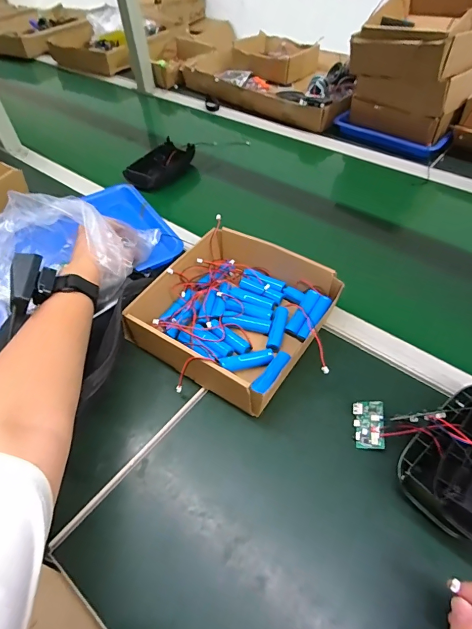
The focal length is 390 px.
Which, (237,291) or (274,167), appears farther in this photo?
(274,167)

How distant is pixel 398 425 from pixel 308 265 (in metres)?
0.23

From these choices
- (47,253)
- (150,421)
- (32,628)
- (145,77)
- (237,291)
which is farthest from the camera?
(145,77)

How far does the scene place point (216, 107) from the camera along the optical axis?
40.12 inches

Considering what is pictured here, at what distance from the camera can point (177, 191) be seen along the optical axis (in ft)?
2.70

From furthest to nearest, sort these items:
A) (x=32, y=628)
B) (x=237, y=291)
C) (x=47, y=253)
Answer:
(x=32, y=628)
(x=47, y=253)
(x=237, y=291)

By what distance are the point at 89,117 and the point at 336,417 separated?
1.20 metres

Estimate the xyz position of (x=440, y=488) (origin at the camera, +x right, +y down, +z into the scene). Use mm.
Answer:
(177, 151, 334)

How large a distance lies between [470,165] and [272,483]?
767mm

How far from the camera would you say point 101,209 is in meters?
0.72

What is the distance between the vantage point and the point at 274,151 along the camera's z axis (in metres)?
1.03

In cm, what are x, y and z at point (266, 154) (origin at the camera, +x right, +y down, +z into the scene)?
(8.3, -43.4, 104.4)

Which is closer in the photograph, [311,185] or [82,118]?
[311,185]

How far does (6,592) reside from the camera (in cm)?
21.3

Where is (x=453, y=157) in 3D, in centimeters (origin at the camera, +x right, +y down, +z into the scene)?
(45.6, -33.1, 81.1)

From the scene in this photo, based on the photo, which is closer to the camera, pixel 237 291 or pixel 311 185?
pixel 237 291

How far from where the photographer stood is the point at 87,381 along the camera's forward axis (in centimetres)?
41.2

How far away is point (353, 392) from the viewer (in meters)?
0.46

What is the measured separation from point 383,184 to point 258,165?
338mm

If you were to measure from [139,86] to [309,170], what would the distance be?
1.832 ft

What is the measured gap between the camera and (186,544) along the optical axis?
37.3 cm

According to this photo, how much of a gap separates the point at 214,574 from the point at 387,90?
2.877 feet

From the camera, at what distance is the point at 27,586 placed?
0.23m
